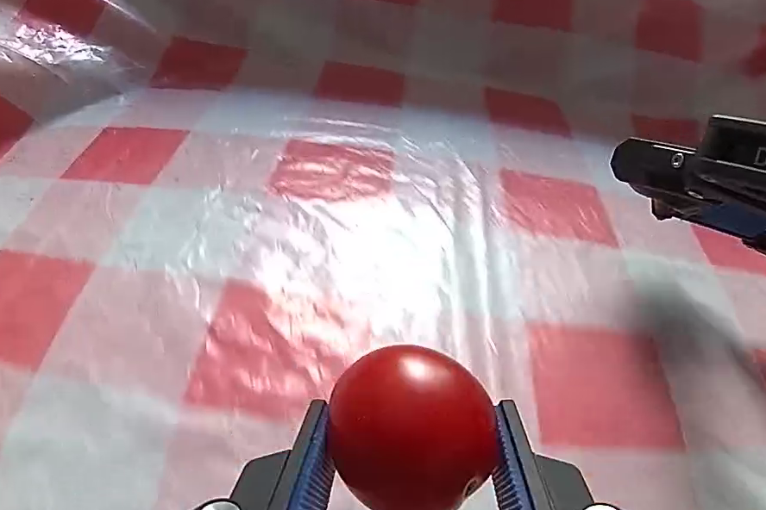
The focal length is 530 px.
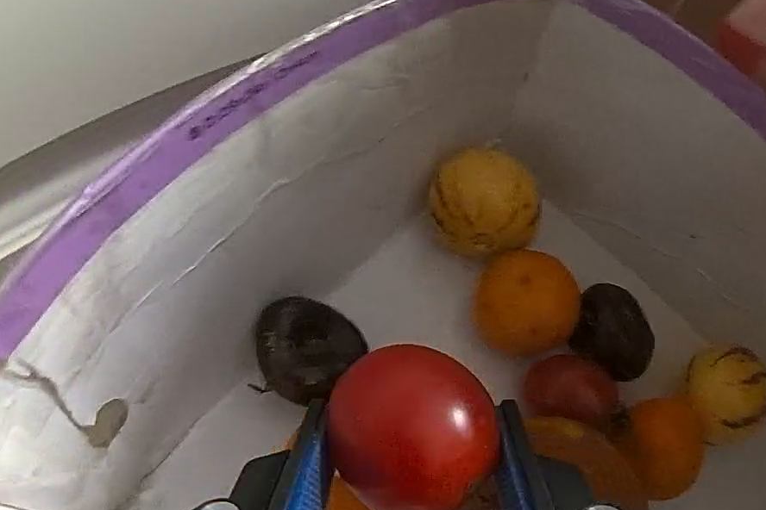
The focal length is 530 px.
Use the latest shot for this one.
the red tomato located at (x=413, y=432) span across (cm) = 3.5
